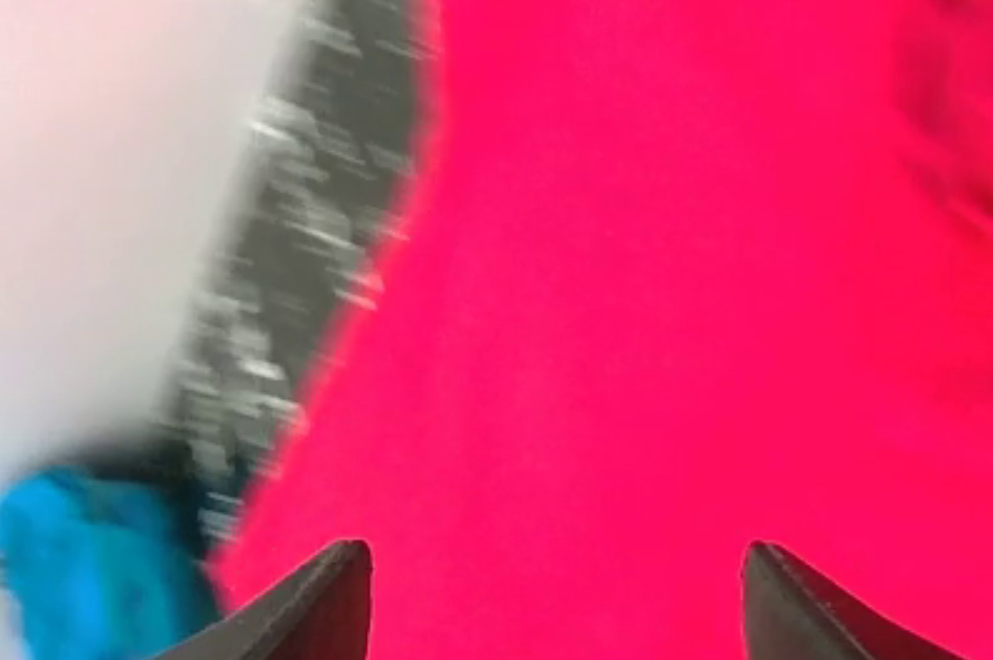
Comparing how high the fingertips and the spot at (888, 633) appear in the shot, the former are higher.
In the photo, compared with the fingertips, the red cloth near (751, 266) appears higher.
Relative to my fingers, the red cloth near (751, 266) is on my right.
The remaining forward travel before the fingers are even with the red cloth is 17.1 centimeters.
